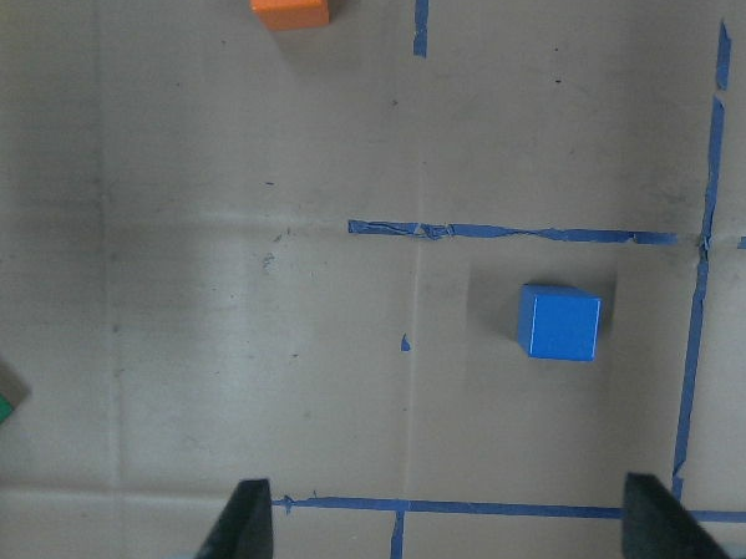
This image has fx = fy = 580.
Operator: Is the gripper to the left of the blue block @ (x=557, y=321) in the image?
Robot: yes
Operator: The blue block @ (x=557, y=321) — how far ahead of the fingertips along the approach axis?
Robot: That'd be 10.6 inches.
